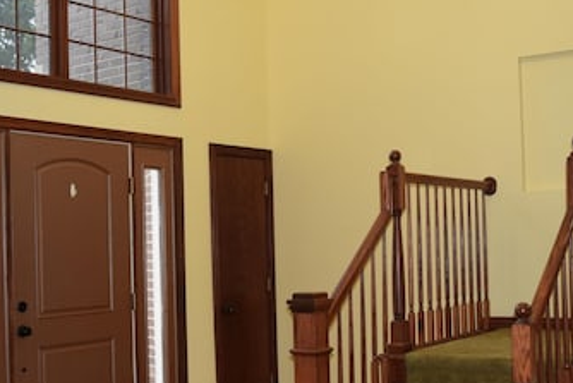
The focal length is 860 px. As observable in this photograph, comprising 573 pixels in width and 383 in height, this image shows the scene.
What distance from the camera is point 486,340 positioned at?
488 centimetres

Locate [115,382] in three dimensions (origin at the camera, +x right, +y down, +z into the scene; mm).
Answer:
(-1077, 1203, 5390)

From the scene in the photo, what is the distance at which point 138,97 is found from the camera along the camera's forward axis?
5.66m

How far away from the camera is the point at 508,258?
5579mm

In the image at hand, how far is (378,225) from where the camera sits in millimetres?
4364

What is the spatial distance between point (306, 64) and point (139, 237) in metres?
1.95

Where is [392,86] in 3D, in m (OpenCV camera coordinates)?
(0.76, -0.75, 6.19)

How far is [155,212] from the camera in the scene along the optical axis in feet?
19.0

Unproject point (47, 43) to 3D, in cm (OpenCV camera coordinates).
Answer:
(-145, -89, 530)

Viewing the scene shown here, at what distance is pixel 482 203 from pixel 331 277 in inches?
52.6

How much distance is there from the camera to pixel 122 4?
5841mm

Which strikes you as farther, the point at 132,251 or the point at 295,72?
the point at 295,72

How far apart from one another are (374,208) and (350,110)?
753 millimetres

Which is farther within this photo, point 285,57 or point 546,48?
point 285,57

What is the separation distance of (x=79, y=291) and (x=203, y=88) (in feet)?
5.82

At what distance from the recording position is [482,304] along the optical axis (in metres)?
5.46

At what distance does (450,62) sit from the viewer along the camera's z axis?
233 inches

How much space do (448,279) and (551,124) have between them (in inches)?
49.7

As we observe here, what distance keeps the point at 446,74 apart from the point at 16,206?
117 inches

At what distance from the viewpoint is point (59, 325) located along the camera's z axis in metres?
5.09

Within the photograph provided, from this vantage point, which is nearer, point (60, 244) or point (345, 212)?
point (60, 244)
